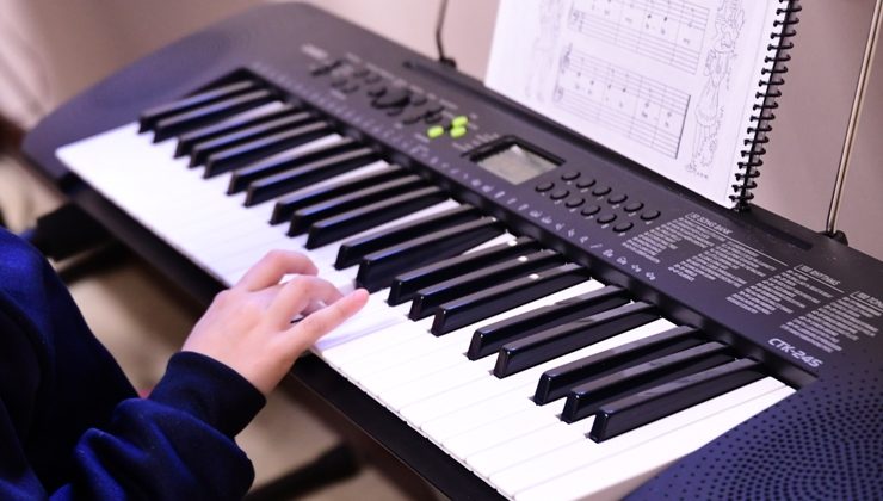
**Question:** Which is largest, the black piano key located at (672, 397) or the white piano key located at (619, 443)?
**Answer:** The white piano key.

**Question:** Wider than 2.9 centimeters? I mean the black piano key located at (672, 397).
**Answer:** Nope.

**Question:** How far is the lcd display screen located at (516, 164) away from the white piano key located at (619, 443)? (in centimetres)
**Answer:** 22 centimeters.

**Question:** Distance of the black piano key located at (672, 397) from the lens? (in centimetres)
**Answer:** 75 centimeters.

